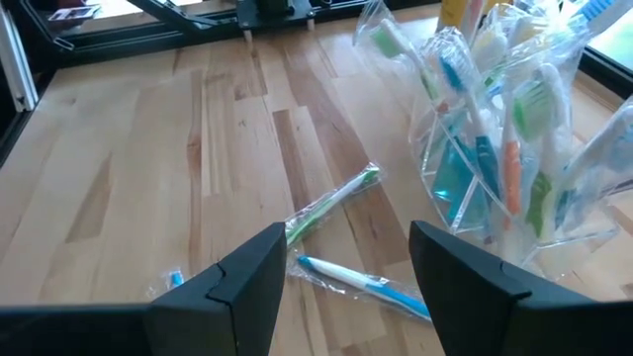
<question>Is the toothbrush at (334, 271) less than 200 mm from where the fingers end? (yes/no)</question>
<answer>Yes.</answer>
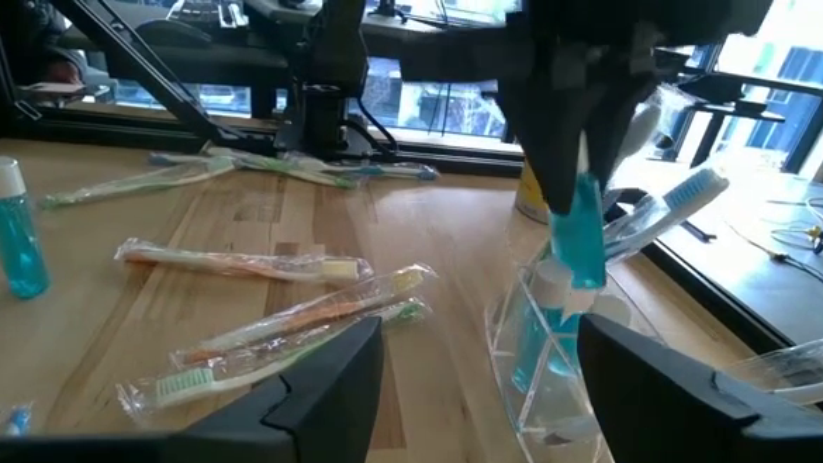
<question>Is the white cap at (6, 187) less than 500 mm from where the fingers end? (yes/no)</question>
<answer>Yes.</answer>
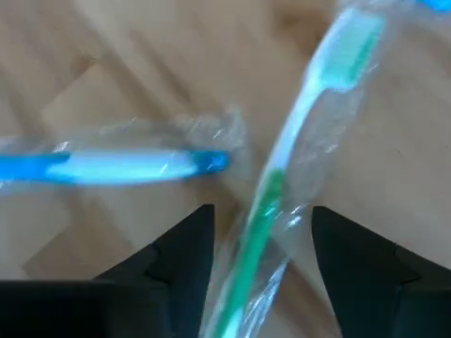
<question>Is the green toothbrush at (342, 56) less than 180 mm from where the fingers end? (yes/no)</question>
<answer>Yes.</answer>
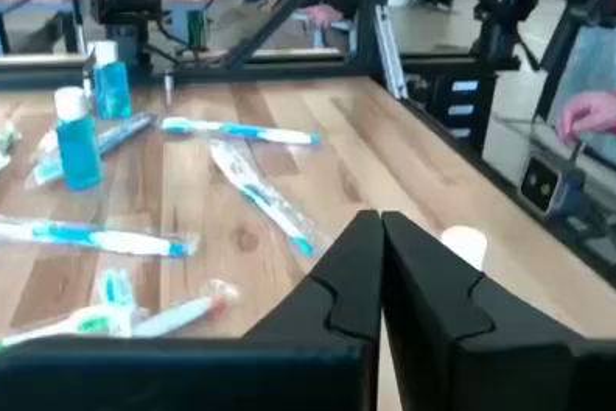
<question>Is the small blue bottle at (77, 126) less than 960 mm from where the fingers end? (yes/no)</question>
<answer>Yes.</answer>
